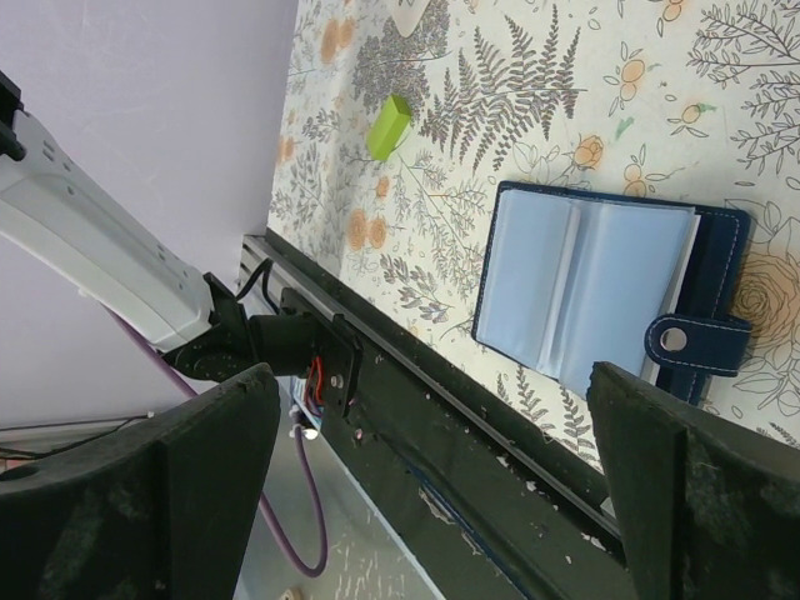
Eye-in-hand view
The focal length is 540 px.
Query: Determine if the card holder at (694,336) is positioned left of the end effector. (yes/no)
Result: No.
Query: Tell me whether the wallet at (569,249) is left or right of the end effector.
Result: Right, no doubt.
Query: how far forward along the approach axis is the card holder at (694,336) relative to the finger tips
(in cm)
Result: 4.4 cm ahead.
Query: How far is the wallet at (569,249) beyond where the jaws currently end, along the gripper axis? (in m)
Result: 0.122 m ahead.
